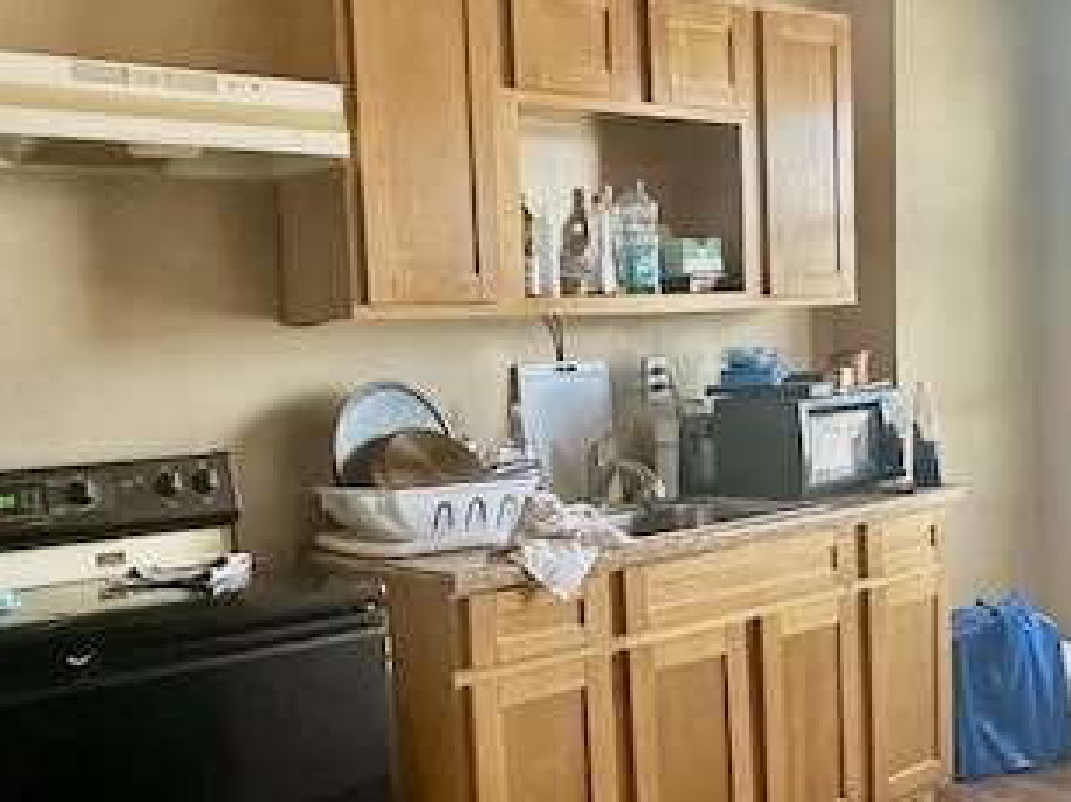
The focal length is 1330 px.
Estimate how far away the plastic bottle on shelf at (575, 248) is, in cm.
327.0
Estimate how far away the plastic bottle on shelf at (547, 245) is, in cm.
316.8
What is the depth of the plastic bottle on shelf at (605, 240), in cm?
325.7
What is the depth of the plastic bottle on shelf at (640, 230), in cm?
328.7
